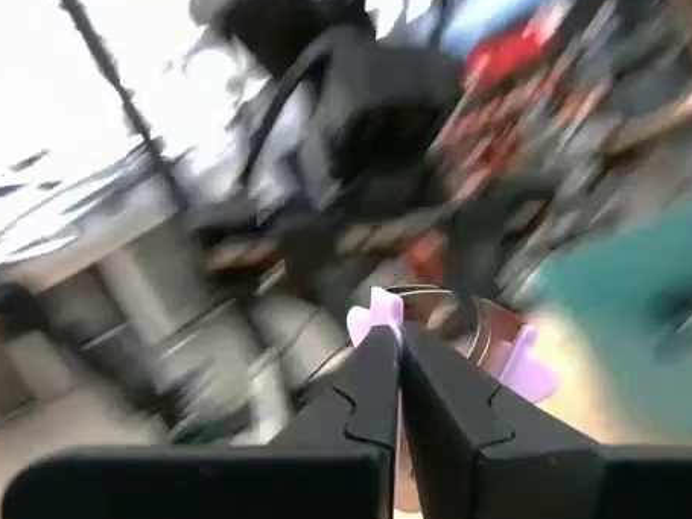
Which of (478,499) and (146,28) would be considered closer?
(478,499)

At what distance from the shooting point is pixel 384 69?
0.213m

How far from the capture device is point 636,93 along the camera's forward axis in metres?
2.090

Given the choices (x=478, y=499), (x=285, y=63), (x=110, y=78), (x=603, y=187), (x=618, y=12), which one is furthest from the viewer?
(x=618, y=12)

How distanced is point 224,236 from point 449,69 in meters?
0.131

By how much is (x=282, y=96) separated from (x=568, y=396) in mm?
411

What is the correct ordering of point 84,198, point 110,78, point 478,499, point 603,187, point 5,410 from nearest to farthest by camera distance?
point 478,499, point 110,78, point 603,187, point 5,410, point 84,198

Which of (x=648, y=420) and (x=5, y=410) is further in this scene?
(x=5, y=410)

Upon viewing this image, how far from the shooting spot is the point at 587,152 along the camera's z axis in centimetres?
222.4

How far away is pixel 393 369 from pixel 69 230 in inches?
212.27

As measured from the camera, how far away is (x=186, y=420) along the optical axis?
0.885 m

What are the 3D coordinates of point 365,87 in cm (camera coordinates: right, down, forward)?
(0.8, -7.3, 20.8)

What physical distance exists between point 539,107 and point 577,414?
2129 mm

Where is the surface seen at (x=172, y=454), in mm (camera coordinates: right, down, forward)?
(-12, 14, 35)

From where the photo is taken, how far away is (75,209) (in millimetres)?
4745

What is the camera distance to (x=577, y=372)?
52.0cm

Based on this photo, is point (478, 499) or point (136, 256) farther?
point (136, 256)

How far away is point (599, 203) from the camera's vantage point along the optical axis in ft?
7.328

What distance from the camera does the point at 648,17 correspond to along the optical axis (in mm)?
3270

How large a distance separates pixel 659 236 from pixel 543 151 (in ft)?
6.370

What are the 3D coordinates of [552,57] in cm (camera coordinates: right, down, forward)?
(99.0, -96.9, 233.2)

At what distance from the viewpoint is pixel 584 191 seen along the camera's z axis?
224.6 centimetres

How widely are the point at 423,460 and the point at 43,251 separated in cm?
540.7
